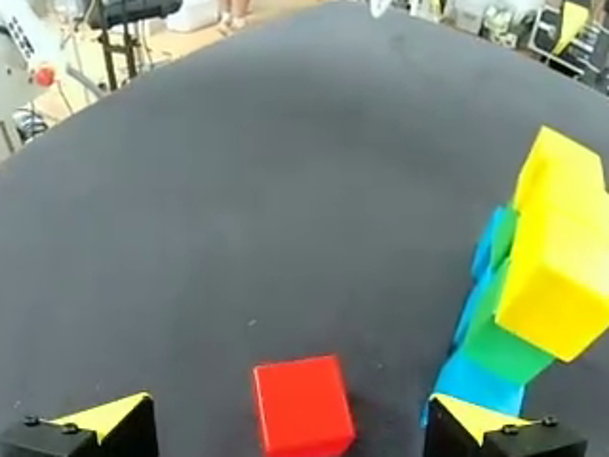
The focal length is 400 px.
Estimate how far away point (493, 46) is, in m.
0.503
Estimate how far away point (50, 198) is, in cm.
22.3
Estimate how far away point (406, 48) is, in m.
0.430
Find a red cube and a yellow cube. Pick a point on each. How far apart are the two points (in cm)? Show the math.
Red cube: pixel (299, 395), depth ≈ 12.6 cm
Yellow cube: pixel (562, 299), depth ≈ 9.5 cm
Difference across the image ≈ 8.0 cm
Depth difference = 12.6 - 9.5 = 3.1 cm
Straight-line distance = √(difference across the image² + depth difference²) = √(8.0² + 3.1²) = 8.6 cm
